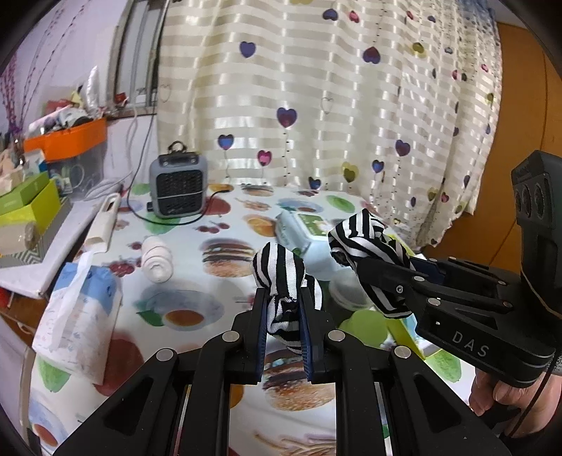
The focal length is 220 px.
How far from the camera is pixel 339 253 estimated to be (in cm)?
15.5

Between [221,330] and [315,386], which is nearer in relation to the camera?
[315,386]

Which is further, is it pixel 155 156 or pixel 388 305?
pixel 155 156

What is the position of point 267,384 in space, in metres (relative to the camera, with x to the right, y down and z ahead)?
(-0.015, 0.164, 0.202)

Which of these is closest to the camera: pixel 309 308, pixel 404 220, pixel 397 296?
pixel 309 308

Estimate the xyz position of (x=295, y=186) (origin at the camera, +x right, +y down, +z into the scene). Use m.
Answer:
(0.049, -0.167, 0.687)

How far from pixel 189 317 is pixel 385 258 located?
0.240 m

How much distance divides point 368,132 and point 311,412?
72.4 cm

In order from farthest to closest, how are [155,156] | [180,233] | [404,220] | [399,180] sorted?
1. [404,220]
2. [399,180]
3. [155,156]
4. [180,233]

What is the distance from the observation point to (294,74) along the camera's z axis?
1.571 feet

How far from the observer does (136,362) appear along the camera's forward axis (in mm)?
181

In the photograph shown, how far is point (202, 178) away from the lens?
38.9 centimetres

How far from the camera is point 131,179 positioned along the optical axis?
0.560m

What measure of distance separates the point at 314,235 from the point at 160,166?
295mm

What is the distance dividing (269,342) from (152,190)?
33.7 cm

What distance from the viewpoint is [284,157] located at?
0.646 metres

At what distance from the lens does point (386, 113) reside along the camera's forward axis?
540 millimetres

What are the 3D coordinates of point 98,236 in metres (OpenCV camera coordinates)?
(-0.313, -0.002, 0.275)

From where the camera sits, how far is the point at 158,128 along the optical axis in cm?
46.8

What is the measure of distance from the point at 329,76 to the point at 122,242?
649 mm

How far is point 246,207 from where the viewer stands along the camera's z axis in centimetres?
50.8

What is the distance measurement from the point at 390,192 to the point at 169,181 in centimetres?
79.9

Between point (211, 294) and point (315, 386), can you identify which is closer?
point (315, 386)
